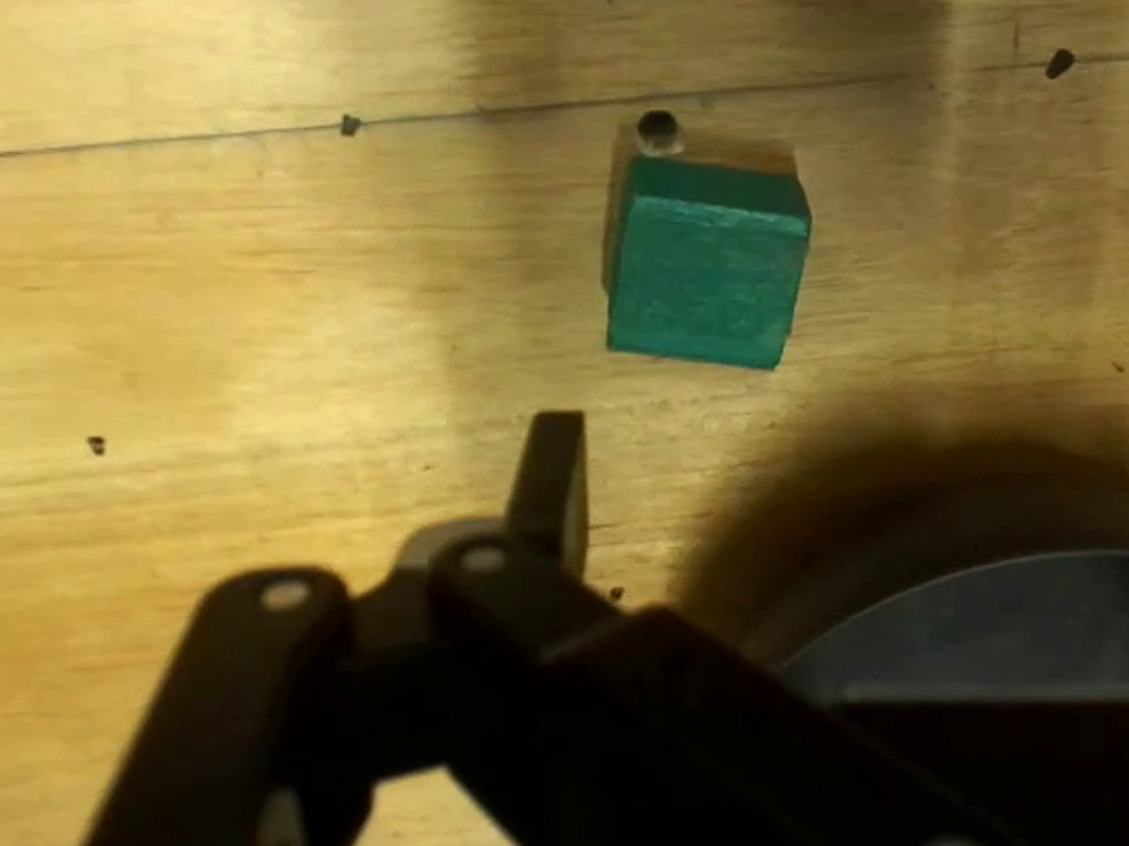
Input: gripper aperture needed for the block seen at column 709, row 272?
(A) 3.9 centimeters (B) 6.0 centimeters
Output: A
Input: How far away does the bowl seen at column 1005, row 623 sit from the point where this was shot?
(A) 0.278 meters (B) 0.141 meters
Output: A
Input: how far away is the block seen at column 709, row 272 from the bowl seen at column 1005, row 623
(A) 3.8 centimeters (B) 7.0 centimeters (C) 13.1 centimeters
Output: C
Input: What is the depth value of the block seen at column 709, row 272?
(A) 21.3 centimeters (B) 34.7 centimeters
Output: A
